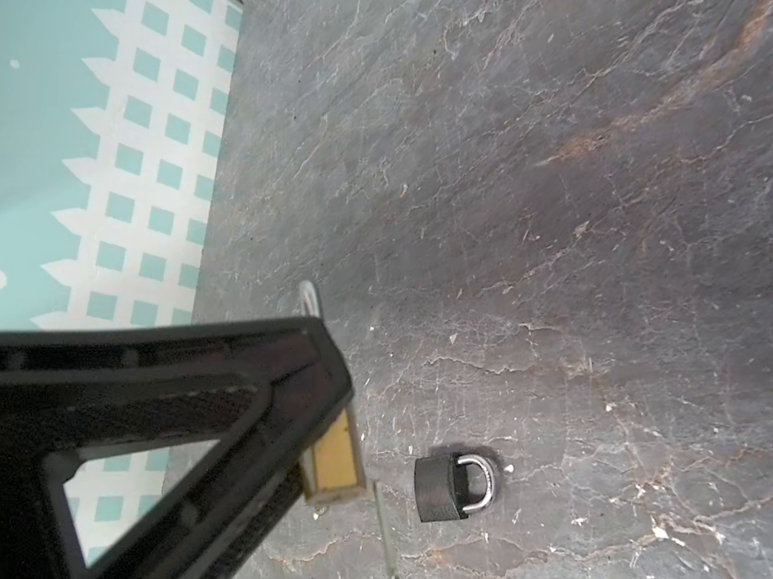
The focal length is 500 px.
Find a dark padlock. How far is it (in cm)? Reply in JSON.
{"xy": [445, 500], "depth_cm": 25.4}
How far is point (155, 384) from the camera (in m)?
0.081
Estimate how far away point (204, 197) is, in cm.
71.0
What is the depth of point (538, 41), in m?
0.270
